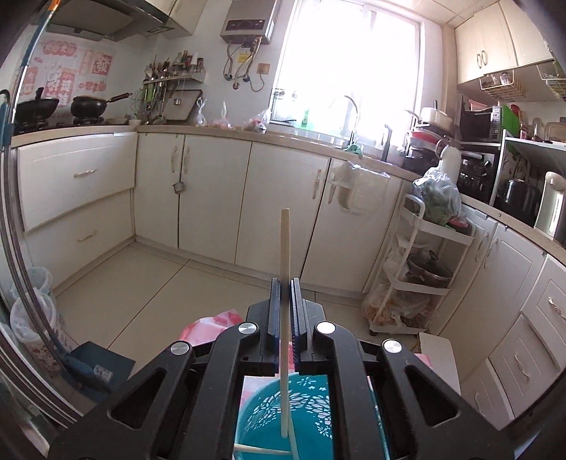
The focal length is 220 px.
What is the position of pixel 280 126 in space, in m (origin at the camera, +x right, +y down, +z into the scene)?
(-0.002, -0.722, 1.400)

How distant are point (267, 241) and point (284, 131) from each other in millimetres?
811

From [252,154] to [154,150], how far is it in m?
0.576

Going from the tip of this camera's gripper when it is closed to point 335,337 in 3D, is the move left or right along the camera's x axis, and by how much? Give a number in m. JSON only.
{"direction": "right", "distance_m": 0.020}

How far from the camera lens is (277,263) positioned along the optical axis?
1151 millimetres

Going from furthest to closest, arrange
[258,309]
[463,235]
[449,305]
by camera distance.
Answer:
1. [449,305]
2. [463,235]
3. [258,309]

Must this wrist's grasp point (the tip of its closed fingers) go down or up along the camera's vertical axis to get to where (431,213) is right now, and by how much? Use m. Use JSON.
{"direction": "up", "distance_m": 0.097}

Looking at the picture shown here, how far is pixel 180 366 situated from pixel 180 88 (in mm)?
1791

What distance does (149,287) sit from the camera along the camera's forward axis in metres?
0.940

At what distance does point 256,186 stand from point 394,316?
923 mm

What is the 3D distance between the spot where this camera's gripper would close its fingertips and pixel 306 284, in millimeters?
1090

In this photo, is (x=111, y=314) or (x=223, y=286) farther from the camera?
(x=223, y=286)

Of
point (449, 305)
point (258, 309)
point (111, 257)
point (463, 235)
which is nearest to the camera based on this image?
point (258, 309)

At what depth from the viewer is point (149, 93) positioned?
120.5 centimetres

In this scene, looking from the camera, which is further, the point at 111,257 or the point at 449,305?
the point at 111,257

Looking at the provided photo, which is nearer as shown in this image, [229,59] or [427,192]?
[427,192]

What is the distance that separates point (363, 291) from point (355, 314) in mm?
144

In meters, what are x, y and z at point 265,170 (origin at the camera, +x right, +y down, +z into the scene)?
(-0.070, -0.273, 0.983)

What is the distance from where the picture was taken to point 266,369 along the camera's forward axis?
0.217 feet

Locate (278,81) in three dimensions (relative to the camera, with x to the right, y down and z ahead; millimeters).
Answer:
(-15, -1070, 1317)

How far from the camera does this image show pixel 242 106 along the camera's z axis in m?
1.344

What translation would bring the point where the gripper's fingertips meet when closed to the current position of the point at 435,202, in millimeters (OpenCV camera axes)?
(606, -141, 562)

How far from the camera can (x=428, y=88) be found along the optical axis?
1.102 metres

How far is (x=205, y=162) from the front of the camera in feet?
3.283

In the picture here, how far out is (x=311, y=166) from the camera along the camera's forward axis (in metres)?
0.948

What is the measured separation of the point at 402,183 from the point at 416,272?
421 millimetres

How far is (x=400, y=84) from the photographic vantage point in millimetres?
1204
